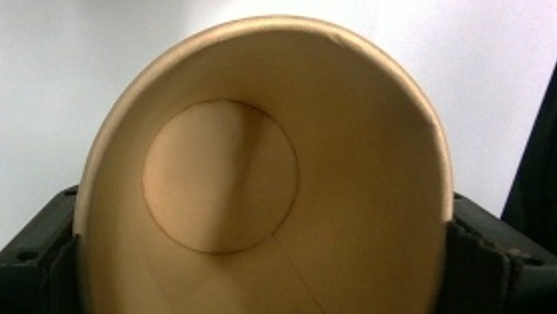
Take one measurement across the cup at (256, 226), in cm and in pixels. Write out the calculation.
True size ≈ 6.6 cm
Opposite edges: (75, 226), (445, 226)
Apparent size = 445 − 75 = 370 px
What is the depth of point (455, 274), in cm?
7.8
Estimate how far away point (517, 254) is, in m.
0.067
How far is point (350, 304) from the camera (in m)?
0.097
